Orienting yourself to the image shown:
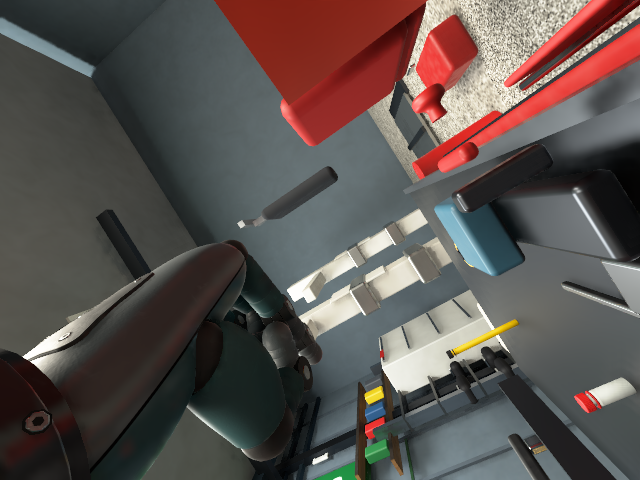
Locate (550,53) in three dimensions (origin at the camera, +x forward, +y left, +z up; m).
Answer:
(0.300, -0.249, 0.201)

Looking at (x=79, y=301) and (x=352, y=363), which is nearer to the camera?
(x=79, y=301)

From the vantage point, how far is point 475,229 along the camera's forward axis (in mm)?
254

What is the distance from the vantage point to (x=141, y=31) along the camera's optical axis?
5.386 meters

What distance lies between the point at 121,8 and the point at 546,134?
7270 mm

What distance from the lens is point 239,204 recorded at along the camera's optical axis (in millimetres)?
5429

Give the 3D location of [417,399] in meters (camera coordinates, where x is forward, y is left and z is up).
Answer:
(3.968, -1.393, -2.279)

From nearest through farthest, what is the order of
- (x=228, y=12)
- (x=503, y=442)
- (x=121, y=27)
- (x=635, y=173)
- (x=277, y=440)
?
(x=277, y=440)
(x=635, y=173)
(x=228, y=12)
(x=503, y=442)
(x=121, y=27)

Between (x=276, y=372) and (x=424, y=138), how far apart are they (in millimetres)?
3192

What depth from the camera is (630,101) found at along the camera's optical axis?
12.9 cm

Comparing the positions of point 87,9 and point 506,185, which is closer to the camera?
point 506,185

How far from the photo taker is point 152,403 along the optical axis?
6.6 cm

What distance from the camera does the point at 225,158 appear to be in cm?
537.9

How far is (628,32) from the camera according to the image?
216 mm

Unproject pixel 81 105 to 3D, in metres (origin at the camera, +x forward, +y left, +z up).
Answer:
(4.950, 4.250, 2.397)

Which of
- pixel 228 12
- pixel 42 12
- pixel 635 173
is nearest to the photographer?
pixel 635 173

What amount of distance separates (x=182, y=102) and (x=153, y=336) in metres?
6.525

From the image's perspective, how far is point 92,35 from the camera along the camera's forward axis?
508.0 cm

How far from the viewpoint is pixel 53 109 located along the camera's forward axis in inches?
170.75

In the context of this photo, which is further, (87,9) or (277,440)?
(87,9)

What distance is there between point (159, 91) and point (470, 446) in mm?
7390

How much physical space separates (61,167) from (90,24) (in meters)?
3.004

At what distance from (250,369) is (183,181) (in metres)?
6.227
